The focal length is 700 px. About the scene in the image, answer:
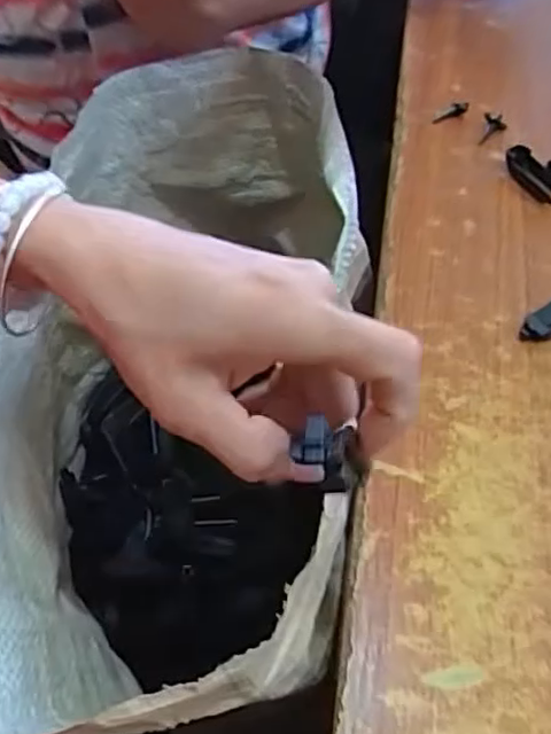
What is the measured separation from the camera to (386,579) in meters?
0.337

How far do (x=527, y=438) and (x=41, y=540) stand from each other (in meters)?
0.293

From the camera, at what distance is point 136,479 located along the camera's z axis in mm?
572

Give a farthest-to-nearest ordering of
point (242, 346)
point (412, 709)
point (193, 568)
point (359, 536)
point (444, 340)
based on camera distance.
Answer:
point (193, 568), point (444, 340), point (359, 536), point (412, 709), point (242, 346)

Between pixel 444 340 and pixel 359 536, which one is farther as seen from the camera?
pixel 444 340

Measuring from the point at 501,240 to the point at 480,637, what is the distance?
0.249 metres

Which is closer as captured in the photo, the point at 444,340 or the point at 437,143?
the point at 444,340

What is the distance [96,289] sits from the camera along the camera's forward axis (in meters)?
0.231

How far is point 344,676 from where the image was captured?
314mm

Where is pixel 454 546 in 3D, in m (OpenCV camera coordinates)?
(0.089, 0.090, 0.348)

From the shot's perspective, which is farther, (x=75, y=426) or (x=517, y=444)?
(x=75, y=426)

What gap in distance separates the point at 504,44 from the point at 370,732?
52.2cm

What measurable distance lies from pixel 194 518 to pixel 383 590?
0.841 ft

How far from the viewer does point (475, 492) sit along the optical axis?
0.363 metres

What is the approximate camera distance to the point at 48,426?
0.539 meters

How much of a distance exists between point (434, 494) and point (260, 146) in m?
0.302

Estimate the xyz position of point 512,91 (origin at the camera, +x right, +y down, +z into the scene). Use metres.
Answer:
(0.176, -0.205, 0.534)

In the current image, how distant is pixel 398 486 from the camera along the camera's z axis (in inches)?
14.40

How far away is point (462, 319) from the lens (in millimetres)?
422

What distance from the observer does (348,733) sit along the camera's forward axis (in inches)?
11.86

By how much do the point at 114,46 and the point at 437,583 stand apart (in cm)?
44.3

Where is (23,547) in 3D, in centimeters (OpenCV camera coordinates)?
(-14.4, 10.3, 39.5)

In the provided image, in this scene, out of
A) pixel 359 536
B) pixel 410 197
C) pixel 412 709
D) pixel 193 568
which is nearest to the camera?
pixel 412 709
